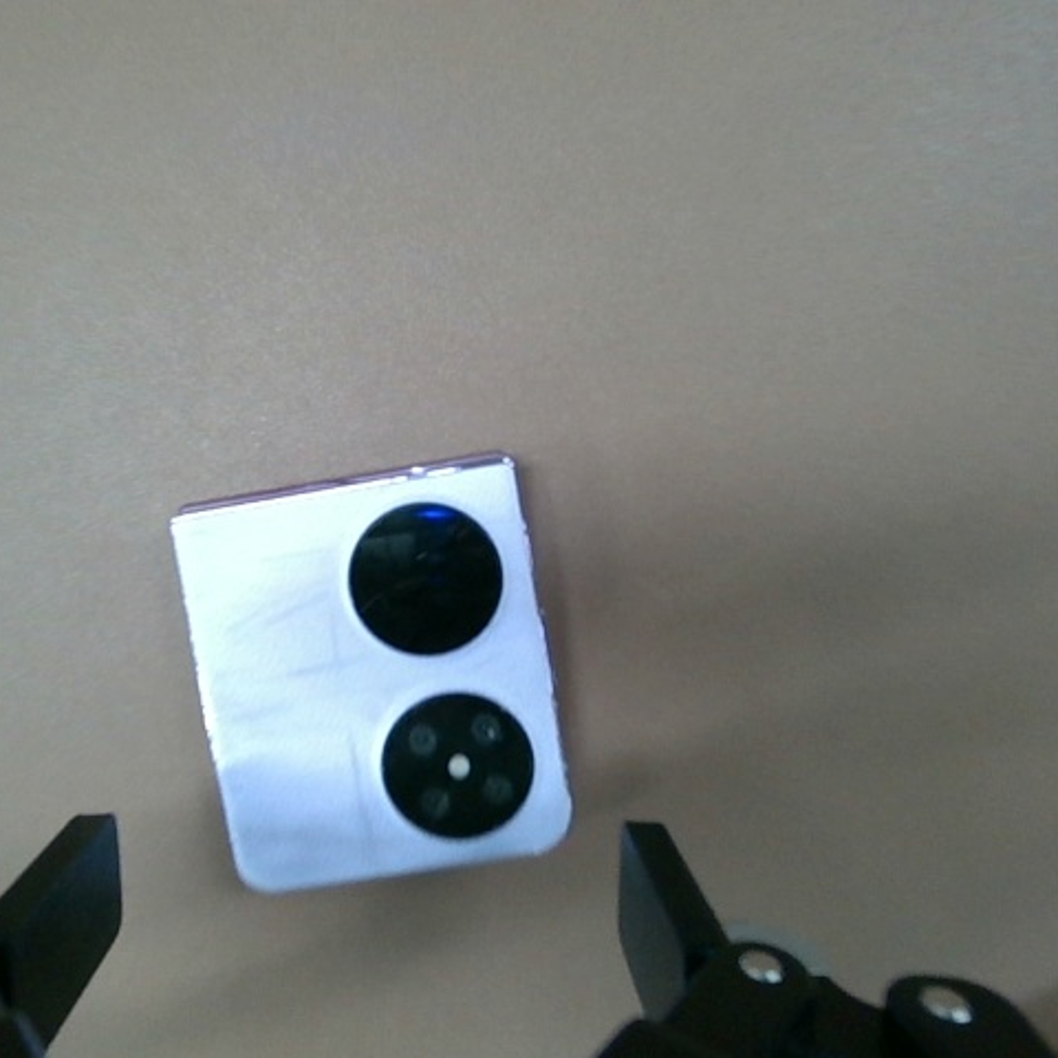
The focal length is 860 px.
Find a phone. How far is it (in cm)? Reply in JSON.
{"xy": [375, 660], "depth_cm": 17.8}
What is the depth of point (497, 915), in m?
0.197
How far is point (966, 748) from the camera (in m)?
0.191
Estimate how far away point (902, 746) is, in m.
0.191
